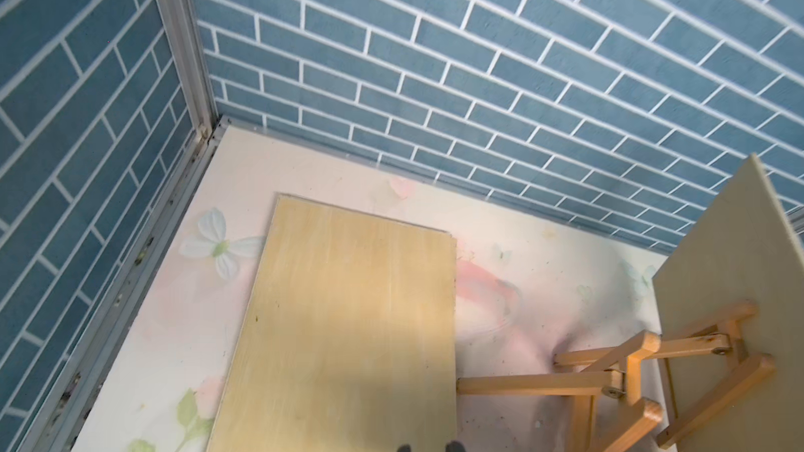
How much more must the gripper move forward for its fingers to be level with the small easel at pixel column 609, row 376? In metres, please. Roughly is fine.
0.19 m.
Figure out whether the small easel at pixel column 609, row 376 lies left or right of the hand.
Right.
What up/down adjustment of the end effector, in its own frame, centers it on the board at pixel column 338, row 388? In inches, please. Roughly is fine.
Down 10 in.
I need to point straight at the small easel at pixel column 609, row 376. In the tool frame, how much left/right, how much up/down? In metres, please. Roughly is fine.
Right 0.18 m and down 0.17 m.
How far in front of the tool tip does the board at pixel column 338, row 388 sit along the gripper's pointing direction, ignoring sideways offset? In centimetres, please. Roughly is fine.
26 cm.
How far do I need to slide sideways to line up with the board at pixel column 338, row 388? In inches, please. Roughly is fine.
Left 5 in.
